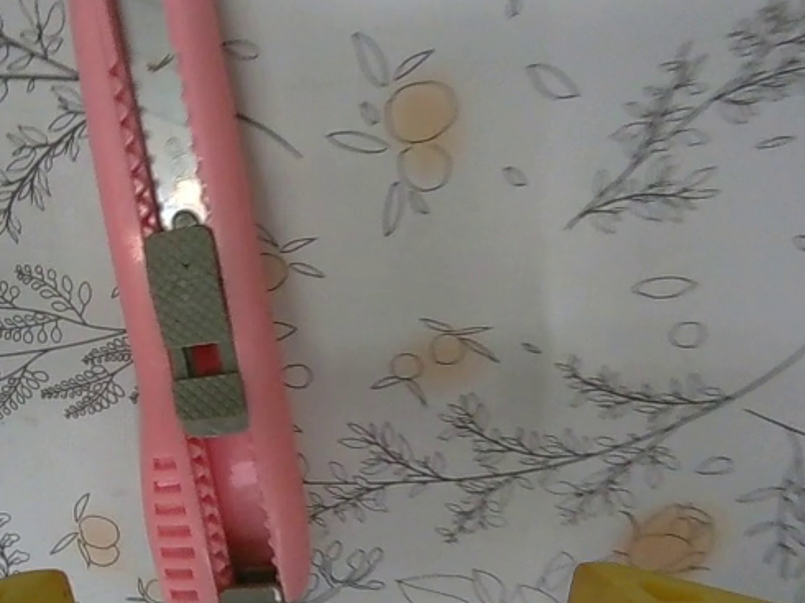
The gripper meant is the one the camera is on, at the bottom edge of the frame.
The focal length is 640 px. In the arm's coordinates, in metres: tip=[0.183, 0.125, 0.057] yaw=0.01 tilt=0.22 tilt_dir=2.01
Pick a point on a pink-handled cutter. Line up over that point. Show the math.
Pink-handled cutter: at (224, 508)
Going straight down, the gripper lands at: (340, 465)
Offset right in the image ≈ -0.024 m
Offset up in the image ≈ -0.007 m
Image right, in the arm's axes = (cos(yaw), sin(yaw)) = (cos(0.01), sin(0.01)) = (1.000, 0.010)
Image up, in the arm's axes = (-sin(yaw), cos(yaw)) = (-0.010, 1.000)
Move = offset right * image right + offset up * image up = -0.024 * (1.000, 0.010) + (-0.007) * (-0.010, 1.000) = (-0.024, -0.007) m
Goal = tip + move = (0.183, 0.125) + (-0.024, -0.007) = (0.159, 0.118) m
Length of the move = sqrt((-0.024)^2 + (-0.007)^2) = 0.025 m
Lined up before the move (within 0.02 m)? 0.025 >= 0.02, so no
